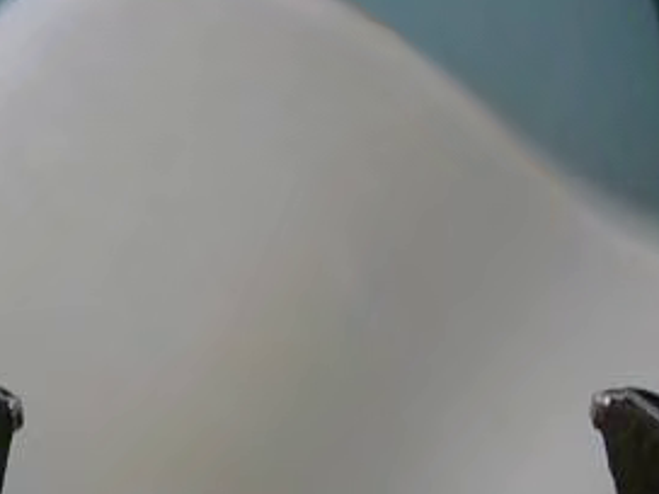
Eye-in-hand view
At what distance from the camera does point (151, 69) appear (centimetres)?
Along the camera's viewing axis, point (151, 69) is 42.3 centimetres out.
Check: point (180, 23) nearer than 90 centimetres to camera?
yes
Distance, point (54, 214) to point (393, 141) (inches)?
Going straight from point (54, 214) to point (393, 141) covers 6.3 inches.
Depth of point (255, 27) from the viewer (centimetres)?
Point (255, 27) sits 43.4 centimetres from the camera.
